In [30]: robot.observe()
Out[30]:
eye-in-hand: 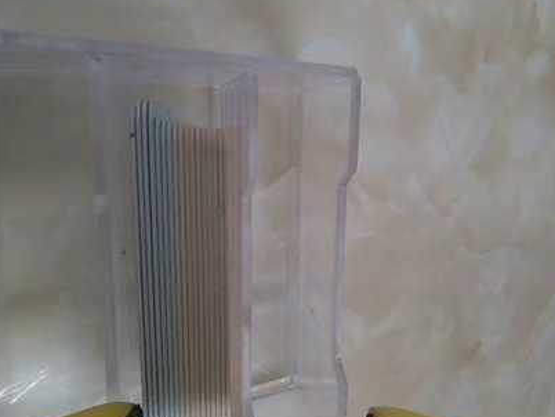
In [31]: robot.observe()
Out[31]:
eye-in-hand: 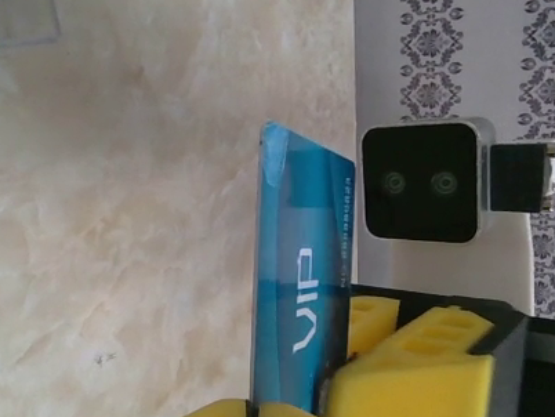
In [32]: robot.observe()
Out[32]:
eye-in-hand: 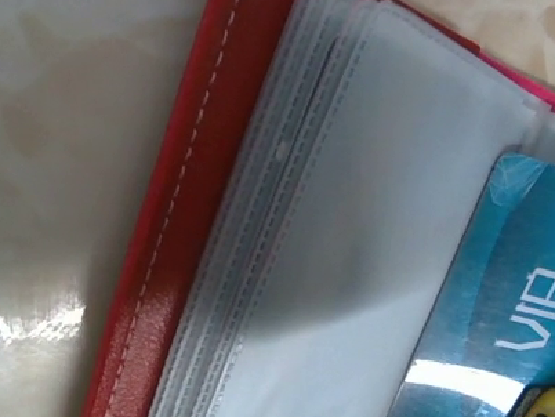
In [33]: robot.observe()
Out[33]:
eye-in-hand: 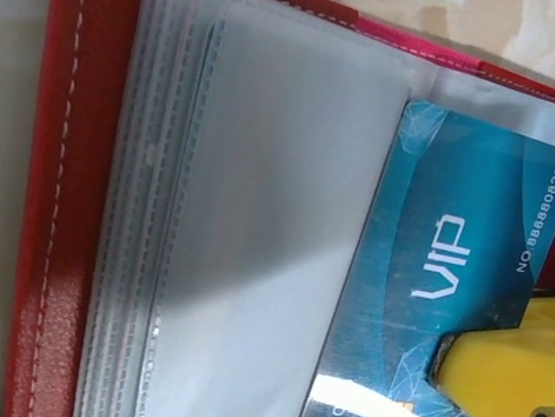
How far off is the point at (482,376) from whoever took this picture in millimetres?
133
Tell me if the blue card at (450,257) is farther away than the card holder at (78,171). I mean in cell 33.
Yes
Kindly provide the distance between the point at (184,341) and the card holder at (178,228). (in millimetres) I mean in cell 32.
21
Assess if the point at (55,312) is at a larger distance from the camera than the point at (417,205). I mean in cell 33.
No
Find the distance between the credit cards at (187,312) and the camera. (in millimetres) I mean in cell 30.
91
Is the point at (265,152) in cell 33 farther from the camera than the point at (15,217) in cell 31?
No
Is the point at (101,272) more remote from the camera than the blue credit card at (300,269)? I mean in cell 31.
Yes
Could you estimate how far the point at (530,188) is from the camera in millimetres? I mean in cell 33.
130
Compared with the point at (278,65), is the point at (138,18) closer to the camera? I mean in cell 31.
Yes
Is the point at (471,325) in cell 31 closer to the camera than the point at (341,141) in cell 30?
Yes
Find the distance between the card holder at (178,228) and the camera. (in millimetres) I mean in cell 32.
92
